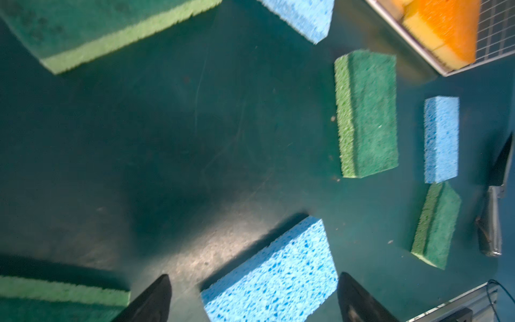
**side-to-side offset of the blue sponge at pixel (440, 106) from fingertips
No need to be exact. Write numbers in words.**
Right: twenty-seven centimetres

**Ignoring left-right and up-down, how far ahead of the fingers along the approach axis is the blue sponge at pixel (440, 106)? No need to be exact. Write numbers in words.**
Twenty-one centimetres

**How much higher or lower than the tool line is the blue sponge at pixel (440, 106), as seen by the wrist camera? No need to be exact. Write numbers in words.**
Up: five centimetres

**Approach-axis distance from fingertips to the green sponge at pixel (365, 74), please. No need to be exact. Write numbers in words.**
Thirteen centimetres

